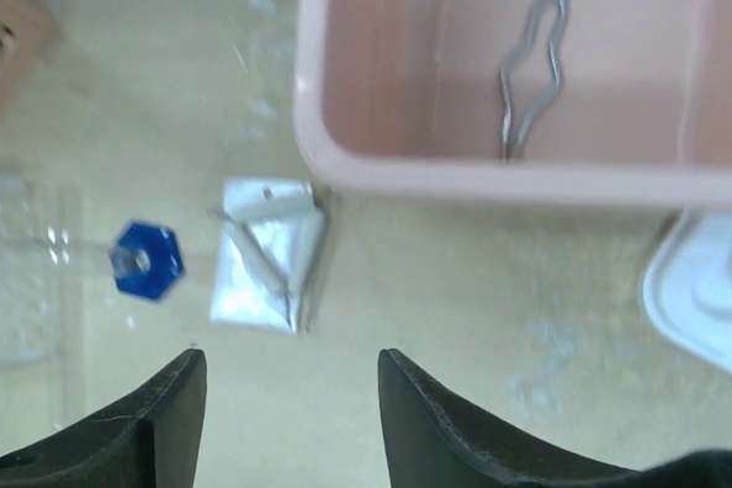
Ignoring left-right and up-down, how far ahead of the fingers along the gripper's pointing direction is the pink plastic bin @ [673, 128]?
approx. 176 millimeters
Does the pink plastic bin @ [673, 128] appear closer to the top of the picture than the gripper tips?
yes
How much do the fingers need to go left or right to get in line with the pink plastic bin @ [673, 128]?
209 millimeters right
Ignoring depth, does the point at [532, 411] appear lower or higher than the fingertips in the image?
lower
